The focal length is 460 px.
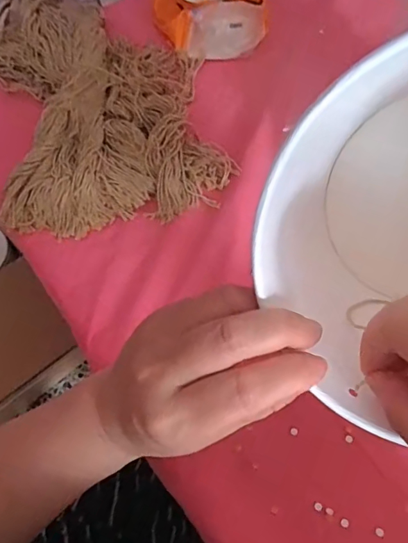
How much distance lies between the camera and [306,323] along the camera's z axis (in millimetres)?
194

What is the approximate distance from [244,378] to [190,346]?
0.025 m

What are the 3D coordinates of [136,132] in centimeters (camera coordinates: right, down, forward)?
(-6.5, -13.4, 46.0)

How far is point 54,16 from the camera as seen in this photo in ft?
1.791

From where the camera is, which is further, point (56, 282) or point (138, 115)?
point (138, 115)

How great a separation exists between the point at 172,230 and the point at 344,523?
27.8cm

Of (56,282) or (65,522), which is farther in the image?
(65,522)

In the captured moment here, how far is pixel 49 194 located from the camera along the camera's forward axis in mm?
451

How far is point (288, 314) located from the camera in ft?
0.618

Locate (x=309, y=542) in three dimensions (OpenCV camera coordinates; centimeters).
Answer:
(6.9, 17.7, 28.7)

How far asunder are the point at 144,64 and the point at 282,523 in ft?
1.604

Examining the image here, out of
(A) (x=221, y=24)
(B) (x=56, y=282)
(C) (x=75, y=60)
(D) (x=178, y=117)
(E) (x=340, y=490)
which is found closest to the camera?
(E) (x=340, y=490)

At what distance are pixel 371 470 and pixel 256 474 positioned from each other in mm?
80

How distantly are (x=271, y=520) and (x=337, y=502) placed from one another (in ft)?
0.151

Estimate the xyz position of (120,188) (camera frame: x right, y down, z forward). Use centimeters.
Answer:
(-7.8, -7.8, 44.5)

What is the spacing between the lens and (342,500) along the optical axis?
0.982 feet

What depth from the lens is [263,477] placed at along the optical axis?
31.1cm

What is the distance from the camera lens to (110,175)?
448mm

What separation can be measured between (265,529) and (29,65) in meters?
0.544

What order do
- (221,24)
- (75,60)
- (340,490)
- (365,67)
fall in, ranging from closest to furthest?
(365,67) < (340,490) < (75,60) < (221,24)

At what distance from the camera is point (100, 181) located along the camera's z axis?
0.446 meters

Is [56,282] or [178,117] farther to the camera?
[178,117]

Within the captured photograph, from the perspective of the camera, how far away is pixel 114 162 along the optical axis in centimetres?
45.1
